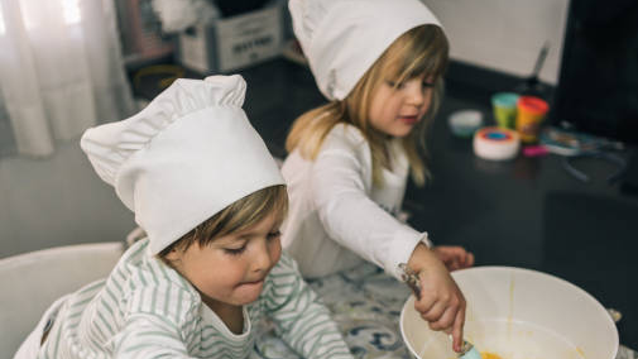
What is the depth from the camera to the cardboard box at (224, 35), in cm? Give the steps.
Edge pixels: (179, 57), (283, 31)
True span across the view: about 30.4 cm
Apparent span = sqrt((283 - 179)^2 + (57 - 31)^2) = 107 px
Focal length: about 670 px
Distance from the camera = focal length * true span / apparent span = 670 * 30.4 / 107 = 190.4 cm
